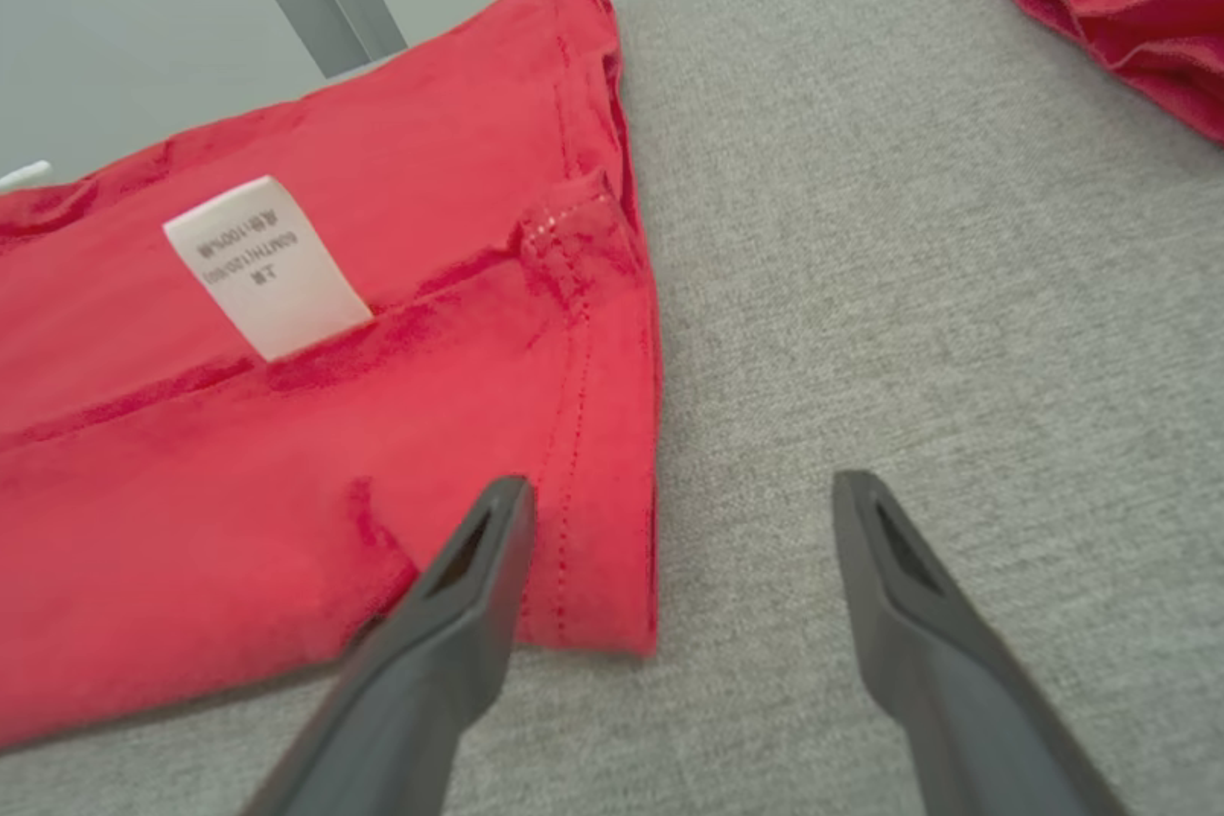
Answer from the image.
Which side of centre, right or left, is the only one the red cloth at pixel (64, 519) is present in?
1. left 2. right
1. left
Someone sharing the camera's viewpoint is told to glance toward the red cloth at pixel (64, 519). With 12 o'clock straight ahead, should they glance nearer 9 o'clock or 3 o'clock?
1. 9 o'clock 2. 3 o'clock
1. 9 o'clock
